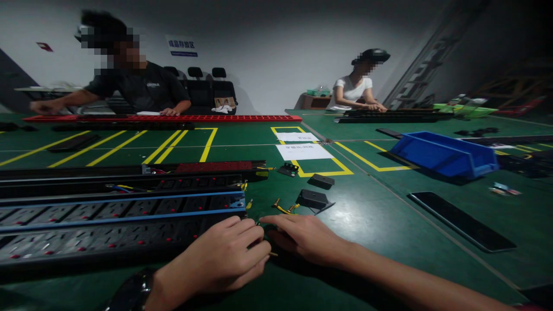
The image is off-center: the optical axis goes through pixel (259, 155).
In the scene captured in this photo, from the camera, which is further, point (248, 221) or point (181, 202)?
point (181, 202)

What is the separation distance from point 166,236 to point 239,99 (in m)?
2.880

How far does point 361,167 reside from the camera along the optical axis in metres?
0.494

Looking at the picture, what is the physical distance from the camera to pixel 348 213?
331 millimetres

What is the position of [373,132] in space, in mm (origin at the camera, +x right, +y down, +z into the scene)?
(706, -187, 835)

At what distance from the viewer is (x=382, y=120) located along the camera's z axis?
3.388 ft

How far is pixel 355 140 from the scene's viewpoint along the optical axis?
2.354 feet

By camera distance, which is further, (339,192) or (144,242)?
(339,192)

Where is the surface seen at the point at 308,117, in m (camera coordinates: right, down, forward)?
(0.394, -0.409, 1.077)

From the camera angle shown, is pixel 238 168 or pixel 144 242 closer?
pixel 144 242

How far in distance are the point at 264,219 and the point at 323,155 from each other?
42.6 centimetres

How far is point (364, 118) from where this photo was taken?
0.979 metres

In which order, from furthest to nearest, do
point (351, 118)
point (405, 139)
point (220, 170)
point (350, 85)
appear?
point (350, 85), point (351, 118), point (405, 139), point (220, 170)

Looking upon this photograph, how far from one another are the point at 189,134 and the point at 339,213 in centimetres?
76.2

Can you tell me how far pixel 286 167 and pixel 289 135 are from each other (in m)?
0.337

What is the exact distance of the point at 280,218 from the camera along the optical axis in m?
0.245

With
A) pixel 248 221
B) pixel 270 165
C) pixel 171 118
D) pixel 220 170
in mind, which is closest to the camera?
pixel 248 221

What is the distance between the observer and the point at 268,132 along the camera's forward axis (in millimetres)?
765

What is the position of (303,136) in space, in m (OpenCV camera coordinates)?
(0.238, -0.137, 0.727)

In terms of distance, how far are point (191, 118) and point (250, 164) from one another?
2.418 feet

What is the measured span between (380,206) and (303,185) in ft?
0.665

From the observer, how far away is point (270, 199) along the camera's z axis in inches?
13.89

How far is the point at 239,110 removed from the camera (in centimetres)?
272.8
